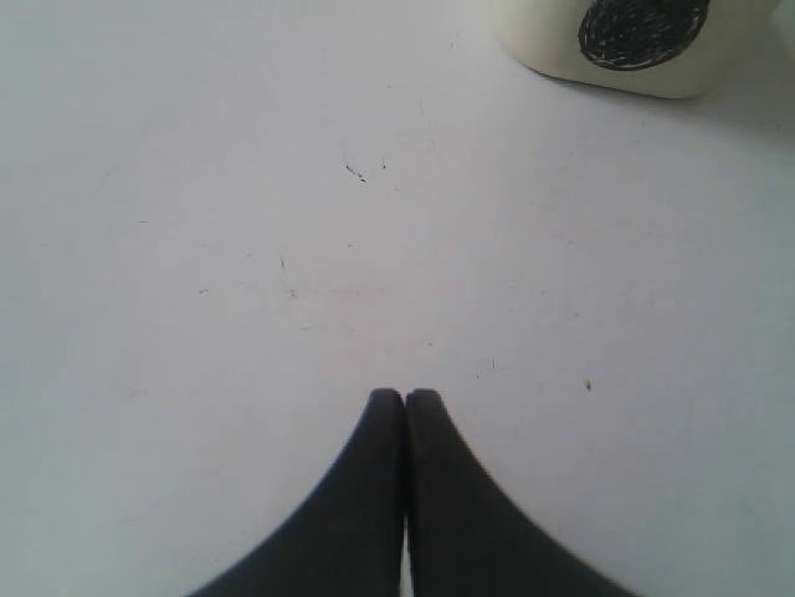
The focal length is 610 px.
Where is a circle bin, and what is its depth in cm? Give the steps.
Location: (621, 42)
Opposite edges: (507, 49), (742, 49)
Apparent span = 742 − 507 = 235 px
Real span ≈ 16.0 cm
Distance from the camera = focal length × real span / apparent span = 610 × 16.0 / 235 = 41.5 cm
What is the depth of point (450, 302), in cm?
30.0
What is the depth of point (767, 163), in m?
0.42
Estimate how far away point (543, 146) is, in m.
0.39
